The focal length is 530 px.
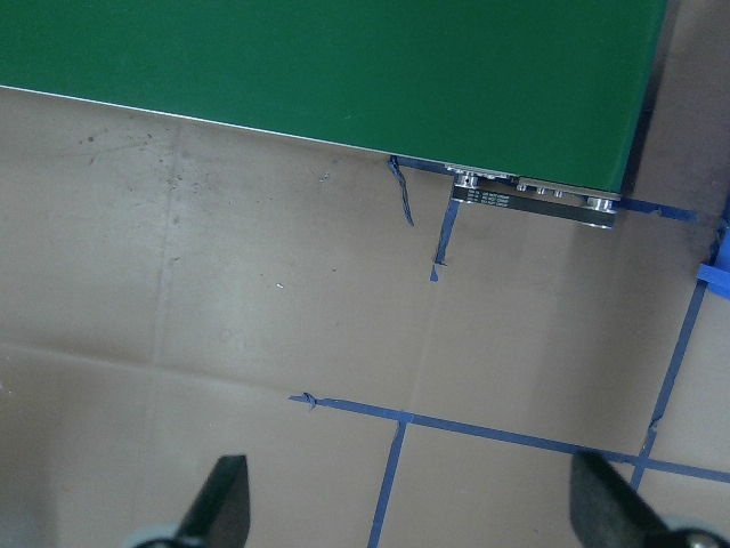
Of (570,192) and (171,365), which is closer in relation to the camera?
(570,192)

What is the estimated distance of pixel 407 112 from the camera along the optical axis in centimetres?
39.3

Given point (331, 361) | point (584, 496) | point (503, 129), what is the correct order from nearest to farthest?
point (584, 496), point (503, 129), point (331, 361)

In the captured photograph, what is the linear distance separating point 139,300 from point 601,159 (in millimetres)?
418

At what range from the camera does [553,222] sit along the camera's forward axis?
47.5 cm

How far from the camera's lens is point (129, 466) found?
53.5cm

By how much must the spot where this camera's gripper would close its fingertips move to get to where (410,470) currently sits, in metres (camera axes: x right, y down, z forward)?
(0.030, 0.137, 0.366)

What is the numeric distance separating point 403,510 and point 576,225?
32.5cm

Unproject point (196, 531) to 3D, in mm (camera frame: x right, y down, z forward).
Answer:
(-36, 54, 110)

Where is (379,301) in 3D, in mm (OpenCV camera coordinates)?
(11, 26, 494)

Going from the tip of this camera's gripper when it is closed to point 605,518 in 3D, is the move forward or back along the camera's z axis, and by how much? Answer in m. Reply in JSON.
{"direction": "back", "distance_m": 0.037}

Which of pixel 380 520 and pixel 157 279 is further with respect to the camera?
pixel 380 520

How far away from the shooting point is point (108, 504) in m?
0.544

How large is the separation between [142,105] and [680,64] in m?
0.439

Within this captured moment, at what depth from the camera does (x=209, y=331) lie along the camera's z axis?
0.504 m

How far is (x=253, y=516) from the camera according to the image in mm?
541

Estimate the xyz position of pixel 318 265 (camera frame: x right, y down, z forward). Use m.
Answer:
(-0.045, -0.008, 0.489)

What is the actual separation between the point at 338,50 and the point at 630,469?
47.1 centimetres

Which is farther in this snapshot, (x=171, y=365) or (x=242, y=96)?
(x=171, y=365)

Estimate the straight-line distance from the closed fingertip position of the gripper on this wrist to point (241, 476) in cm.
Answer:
5.0

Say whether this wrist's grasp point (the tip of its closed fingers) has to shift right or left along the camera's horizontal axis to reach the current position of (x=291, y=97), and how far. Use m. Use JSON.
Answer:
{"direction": "left", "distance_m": 0.068}

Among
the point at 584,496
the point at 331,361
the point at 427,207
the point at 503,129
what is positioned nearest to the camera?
the point at 584,496

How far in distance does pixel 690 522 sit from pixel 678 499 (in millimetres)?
30

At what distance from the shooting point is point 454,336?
49.8 cm

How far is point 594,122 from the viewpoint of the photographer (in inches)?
15.40

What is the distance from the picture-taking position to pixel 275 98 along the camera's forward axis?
394 millimetres

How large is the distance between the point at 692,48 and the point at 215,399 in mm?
530
